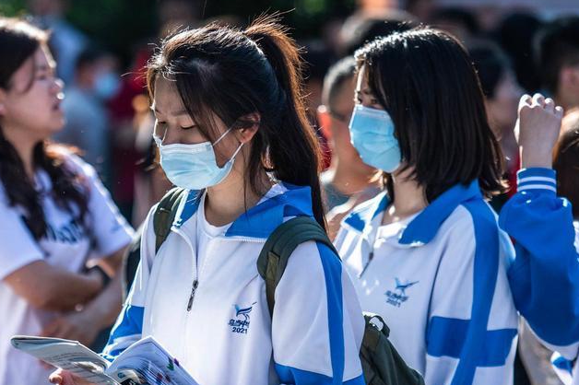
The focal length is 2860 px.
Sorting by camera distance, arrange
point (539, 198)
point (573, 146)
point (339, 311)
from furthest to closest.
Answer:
point (573, 146)
point (539, 198)
point (339, 311)

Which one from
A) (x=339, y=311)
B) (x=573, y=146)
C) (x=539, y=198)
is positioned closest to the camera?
(x=339, y=311)

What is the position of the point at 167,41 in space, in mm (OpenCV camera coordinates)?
(-276, -341, 6464)

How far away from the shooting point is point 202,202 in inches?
258

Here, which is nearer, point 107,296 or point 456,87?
point 456,87

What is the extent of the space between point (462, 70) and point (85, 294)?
2151mm

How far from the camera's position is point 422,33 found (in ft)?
25.0

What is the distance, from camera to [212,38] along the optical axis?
6.27m

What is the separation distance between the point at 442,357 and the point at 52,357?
1.64m

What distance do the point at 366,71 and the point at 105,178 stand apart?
1771 cm

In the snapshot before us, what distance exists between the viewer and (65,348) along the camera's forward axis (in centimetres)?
570

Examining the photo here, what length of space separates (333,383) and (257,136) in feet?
2.26

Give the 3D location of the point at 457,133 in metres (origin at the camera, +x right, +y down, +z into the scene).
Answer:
(0.44, -0.16, 7.51)

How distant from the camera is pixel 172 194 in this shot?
6.81m

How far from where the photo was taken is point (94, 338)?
9.55 meters

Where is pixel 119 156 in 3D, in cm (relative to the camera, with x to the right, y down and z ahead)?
(-147, -32, 2474)

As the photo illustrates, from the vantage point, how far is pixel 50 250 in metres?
9.17

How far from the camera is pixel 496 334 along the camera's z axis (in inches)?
286

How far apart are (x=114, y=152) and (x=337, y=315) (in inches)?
761

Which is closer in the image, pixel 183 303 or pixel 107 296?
pixel 183 303

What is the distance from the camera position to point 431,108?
7489 mm

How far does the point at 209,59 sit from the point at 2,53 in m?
3.08

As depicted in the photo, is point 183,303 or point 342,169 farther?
point 342,169
